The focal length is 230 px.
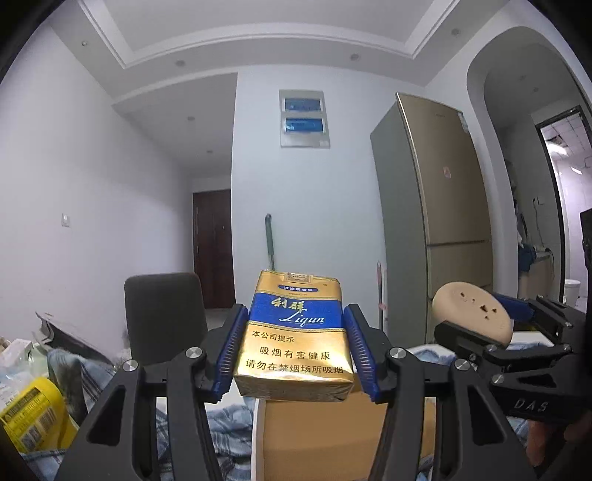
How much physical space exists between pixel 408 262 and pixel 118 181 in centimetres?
250.4

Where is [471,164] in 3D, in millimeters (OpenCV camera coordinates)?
(999, -484, 935)

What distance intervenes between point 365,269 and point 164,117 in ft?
7.97

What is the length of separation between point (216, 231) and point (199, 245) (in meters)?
0.40

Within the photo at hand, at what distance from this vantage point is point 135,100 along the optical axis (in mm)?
1360

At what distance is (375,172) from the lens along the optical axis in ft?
4.63

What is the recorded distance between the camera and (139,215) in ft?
6.95

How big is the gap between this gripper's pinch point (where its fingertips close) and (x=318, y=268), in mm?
1245

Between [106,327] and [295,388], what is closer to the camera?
[295,388]

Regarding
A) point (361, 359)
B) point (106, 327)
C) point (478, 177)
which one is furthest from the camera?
point (106, 327)

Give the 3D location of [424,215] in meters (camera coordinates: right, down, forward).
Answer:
(0.594, -0.161, 0.919)

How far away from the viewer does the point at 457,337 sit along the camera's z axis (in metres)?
0.11

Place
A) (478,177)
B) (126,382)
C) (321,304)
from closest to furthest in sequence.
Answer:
1. (126,382)
2. (321,304)
3. (478,177)

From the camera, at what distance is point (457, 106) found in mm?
1184

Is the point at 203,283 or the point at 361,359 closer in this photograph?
the point at 361,359

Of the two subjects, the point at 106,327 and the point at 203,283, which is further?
the point at 203,283

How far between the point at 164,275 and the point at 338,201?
1.07 metres

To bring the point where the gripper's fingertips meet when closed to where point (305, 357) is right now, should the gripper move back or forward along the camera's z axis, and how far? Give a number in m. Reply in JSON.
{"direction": "back", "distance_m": 0.041}

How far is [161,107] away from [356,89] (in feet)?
5.98

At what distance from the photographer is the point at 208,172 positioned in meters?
3.77

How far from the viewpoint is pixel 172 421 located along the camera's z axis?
41 mm

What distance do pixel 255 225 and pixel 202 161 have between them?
2599 millimetres

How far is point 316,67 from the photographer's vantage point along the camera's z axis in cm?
140.6

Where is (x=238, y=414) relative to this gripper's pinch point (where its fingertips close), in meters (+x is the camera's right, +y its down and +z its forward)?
(-0.078, 0.191, 0.116)

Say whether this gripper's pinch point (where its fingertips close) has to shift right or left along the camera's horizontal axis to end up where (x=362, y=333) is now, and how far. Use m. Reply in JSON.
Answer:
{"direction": "right", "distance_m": 0.028}

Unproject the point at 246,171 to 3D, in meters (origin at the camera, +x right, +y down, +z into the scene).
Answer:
(-0.306, -0.492, 1.351)

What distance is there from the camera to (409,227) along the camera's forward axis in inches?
41.93
